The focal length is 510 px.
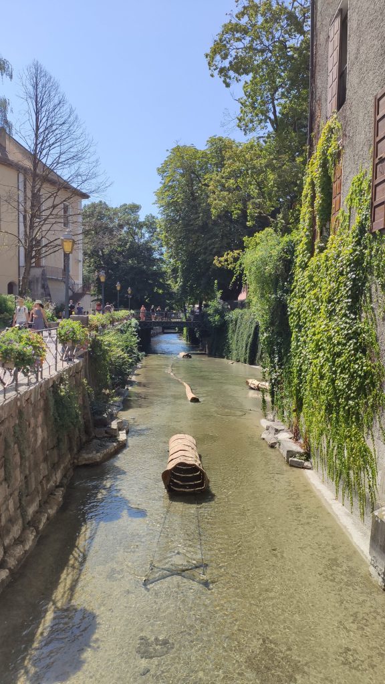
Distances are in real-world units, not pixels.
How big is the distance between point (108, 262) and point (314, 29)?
41282mm

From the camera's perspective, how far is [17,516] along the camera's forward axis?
707 centimetres

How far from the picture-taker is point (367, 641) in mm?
5395

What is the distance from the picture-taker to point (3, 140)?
30.0 m

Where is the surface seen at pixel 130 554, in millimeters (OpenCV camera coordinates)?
(-887, 3013, 7211)

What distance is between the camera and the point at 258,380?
23.6m

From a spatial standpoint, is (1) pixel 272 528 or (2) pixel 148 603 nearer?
(2) pixel 148 603

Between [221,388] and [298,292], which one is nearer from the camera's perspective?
[298,292]

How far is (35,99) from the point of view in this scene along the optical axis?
2208 centimetres

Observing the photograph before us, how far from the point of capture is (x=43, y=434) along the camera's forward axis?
8859 mm

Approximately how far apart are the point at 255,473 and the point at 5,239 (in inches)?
879

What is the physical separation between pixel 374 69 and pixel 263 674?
7.73 m

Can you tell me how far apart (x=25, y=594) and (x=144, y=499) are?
324 cm

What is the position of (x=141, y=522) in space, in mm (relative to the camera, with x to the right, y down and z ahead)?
(-827, 2923, 8211)

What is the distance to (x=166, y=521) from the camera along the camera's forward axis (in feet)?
27.2

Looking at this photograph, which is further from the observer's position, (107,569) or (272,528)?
(272,528)

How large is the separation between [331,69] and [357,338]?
5.61 m

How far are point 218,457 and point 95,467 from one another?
110 inches

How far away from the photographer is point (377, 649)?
527 cm

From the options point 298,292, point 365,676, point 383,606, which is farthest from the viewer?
point 298,292

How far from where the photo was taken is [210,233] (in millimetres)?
33750

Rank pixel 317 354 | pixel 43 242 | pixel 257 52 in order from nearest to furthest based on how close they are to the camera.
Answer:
pixel 317 354 < pixel 257 52 < pixel 43 242

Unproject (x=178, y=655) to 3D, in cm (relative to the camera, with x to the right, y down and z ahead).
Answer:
(-15, 319, 516)
